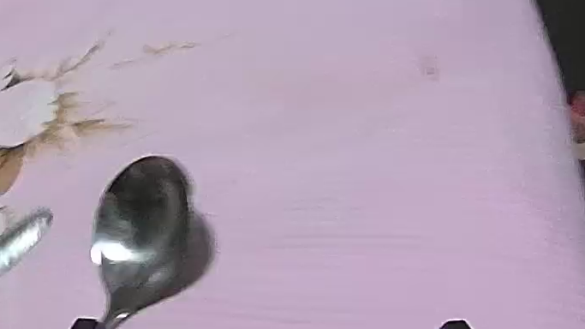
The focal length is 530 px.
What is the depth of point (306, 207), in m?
0.176
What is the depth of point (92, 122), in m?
0.221
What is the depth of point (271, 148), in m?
0.199
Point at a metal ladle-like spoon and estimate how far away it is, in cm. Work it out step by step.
Pixel: (152, 248)
Endpoints: (118, 176), (162, 299)
Span in pixels = √((162 − 118)² + (299 − 176)²) = 131 px
True span ≈ 4.0 cm
Depth = focal length × true span / span in pixels = 530 × 4.0 / 131 = 16.2 cm
